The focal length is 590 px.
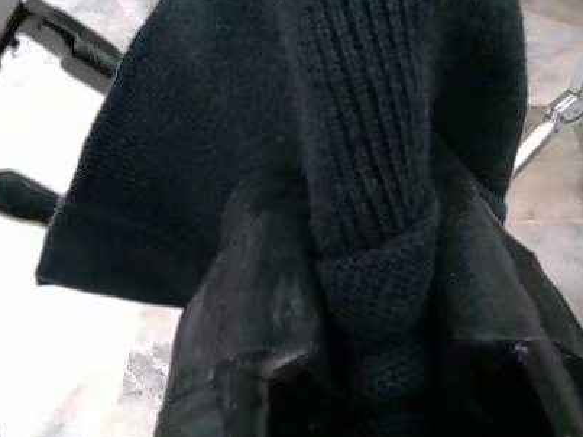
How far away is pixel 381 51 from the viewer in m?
0.060

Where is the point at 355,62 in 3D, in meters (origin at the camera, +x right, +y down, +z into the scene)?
(0.007, -0.016, 0.060)

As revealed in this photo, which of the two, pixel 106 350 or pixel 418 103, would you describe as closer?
pixel 418 103

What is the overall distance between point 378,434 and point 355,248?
0.020 m

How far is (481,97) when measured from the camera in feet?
0.281

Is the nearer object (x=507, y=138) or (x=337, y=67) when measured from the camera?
(x=337, y=67)

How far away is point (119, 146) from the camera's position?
0.348 feet

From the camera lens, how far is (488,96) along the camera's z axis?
0.280ft

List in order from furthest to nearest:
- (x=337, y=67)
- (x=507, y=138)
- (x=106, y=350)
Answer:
(x=106, y=350), (x=507, y=138), (x=337, y=67)

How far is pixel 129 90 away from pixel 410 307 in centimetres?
6.5

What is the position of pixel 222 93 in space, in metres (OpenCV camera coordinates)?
(-0.011, -0.020, 0.095)

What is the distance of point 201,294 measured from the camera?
2.65 inches

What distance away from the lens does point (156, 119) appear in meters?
0.103

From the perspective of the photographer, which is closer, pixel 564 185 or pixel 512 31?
pixel 512 31

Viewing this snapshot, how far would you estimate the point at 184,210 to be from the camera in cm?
11.5

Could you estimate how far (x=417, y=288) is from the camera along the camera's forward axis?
0.061 m

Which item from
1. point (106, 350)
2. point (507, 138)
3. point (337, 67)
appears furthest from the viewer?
point (106, 350)

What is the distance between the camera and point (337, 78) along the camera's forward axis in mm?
61

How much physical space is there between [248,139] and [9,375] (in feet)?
2.999

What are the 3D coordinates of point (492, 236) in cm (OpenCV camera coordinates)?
(2.3, 0.2, 6.7)

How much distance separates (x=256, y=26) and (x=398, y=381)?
4.8 cm

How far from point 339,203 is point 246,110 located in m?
0.037
